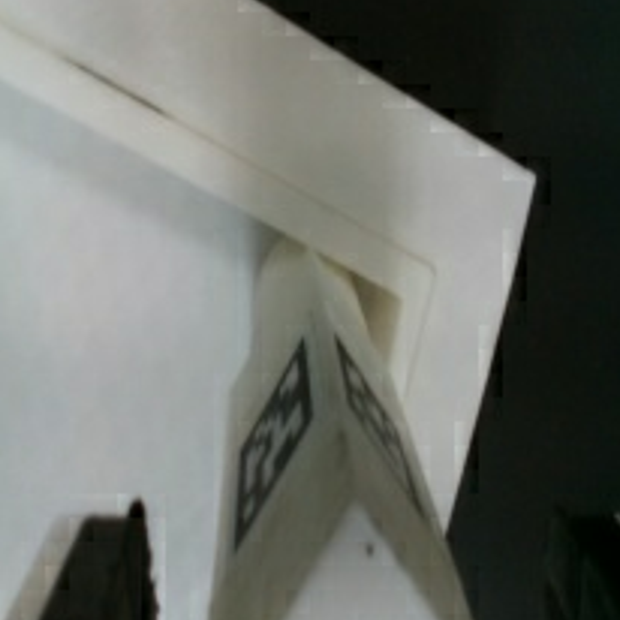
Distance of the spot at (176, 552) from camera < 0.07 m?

no

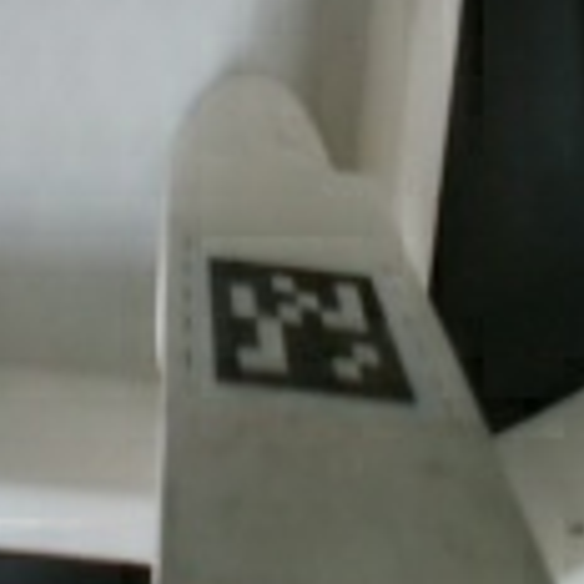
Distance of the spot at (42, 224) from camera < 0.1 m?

no

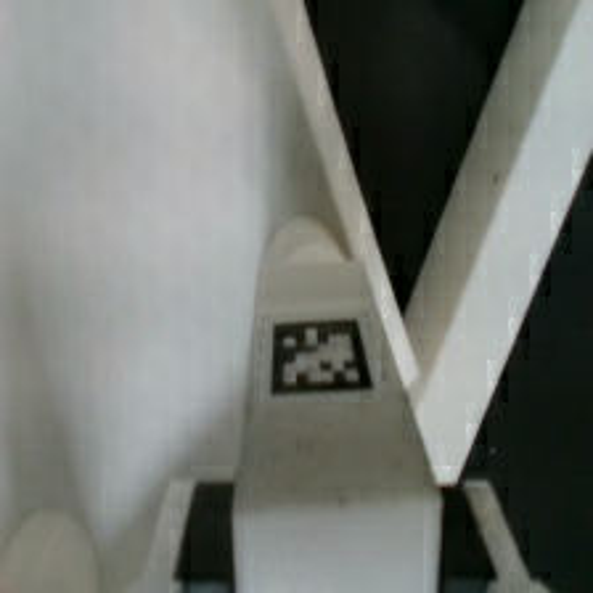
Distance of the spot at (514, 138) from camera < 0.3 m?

yes

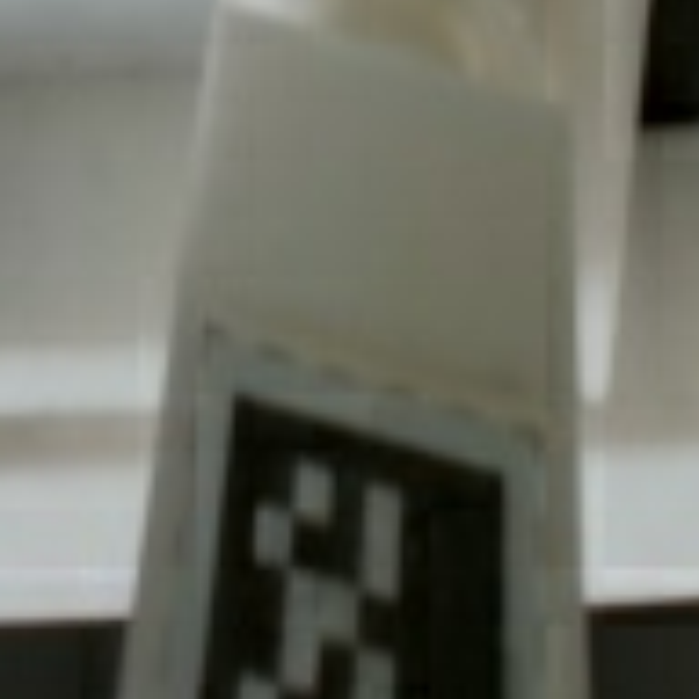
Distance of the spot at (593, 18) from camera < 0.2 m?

yes

